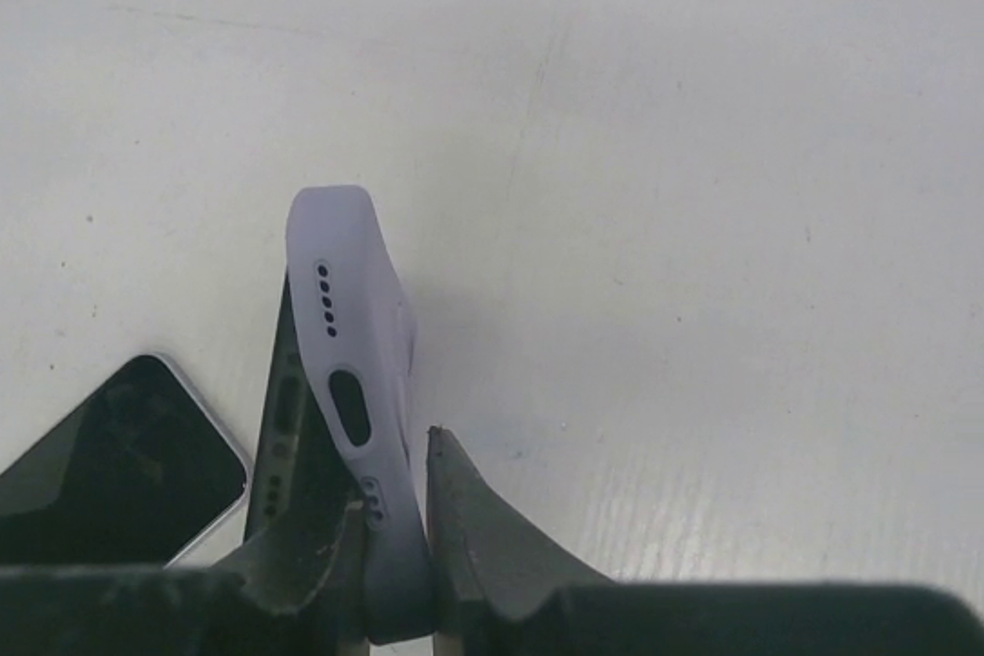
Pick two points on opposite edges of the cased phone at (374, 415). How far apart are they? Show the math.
Real size: about 7.1 cm
Opposite edges: (324, 187), (423, 634)
Size in pixels = sqrt((423 - 324)^2 + (634 - 187)^2) = 458 px
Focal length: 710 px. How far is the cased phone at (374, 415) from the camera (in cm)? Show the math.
Distance = focal length * real size / size in pixels = 710 * 7.1 / 458 = 11.0 cm
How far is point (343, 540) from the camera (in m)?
0.089
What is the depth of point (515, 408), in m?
0.247
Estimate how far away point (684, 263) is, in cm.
24.5
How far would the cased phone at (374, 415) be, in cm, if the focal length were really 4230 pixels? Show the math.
Distance = focal length * real size / size in pixels = 4230 * 7.1 / 458 = 65.6 cm
